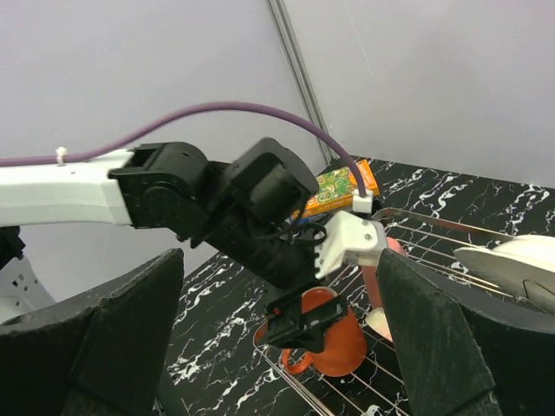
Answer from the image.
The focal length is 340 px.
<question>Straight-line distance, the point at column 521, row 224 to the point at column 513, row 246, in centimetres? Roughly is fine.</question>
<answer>about 29 centimetres</answer>
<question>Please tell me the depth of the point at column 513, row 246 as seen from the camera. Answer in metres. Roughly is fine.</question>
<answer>about 0.34 metres</answer>
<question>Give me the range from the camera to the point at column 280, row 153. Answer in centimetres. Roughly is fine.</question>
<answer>about 30 centimetres</answer>
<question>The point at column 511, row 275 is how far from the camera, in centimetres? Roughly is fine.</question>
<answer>about 36 centimetres</answer>
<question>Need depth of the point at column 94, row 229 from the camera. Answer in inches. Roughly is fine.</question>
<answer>about 29 inches</answer>
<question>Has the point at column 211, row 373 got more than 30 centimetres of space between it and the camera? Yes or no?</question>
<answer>yes</answer>
